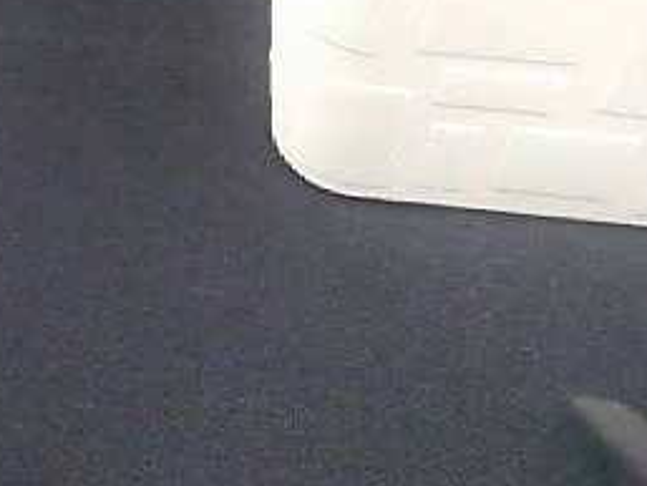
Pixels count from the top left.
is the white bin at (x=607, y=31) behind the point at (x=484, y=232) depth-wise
No.
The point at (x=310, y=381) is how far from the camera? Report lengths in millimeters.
Looks like 396 millimeters.
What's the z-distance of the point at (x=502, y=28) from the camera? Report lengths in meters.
Around 0.356 meters.
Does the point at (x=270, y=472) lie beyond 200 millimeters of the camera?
Yes.
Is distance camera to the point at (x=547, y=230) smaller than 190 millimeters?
No.
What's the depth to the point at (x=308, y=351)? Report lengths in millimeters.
That's 402 millimeters.
